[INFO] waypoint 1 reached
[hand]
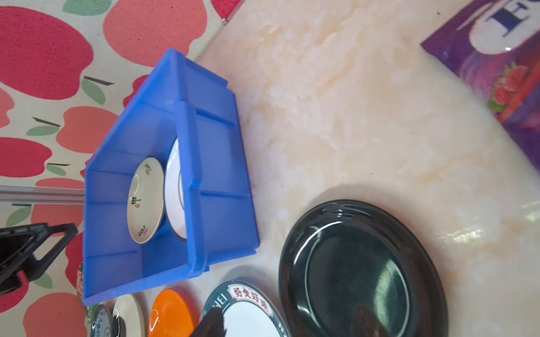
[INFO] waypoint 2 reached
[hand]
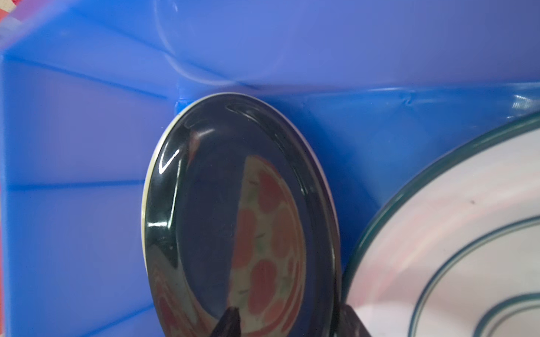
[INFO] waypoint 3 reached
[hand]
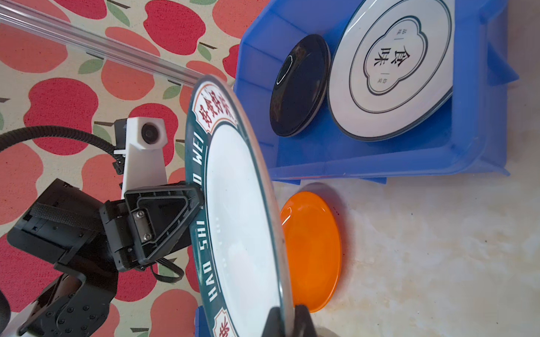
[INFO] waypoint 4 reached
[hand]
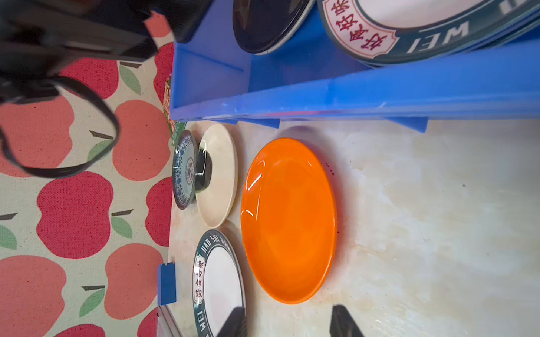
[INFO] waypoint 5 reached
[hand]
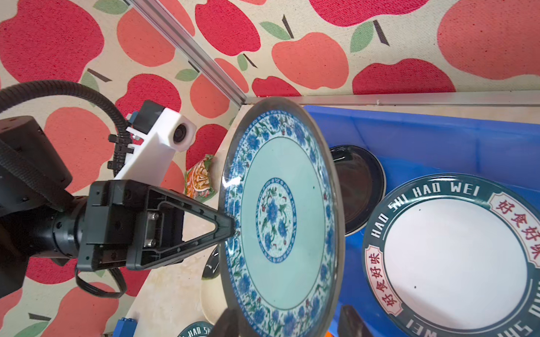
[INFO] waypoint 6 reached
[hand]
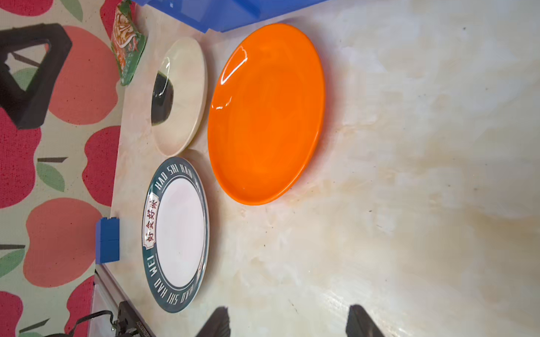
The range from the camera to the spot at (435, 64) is 5.7 in.
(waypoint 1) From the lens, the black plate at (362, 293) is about 8.3 in away.
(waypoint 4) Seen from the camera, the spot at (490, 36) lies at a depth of 4.0 in.
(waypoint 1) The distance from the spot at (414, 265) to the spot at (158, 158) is 18.6 in.
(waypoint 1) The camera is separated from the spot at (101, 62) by 19.0 in.
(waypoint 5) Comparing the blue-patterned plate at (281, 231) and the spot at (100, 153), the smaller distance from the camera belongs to the blue-patterned plate at (281, 231).
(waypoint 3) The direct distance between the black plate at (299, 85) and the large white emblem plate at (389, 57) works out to 6.2 in.
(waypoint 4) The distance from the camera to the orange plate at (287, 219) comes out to 10.1 in.
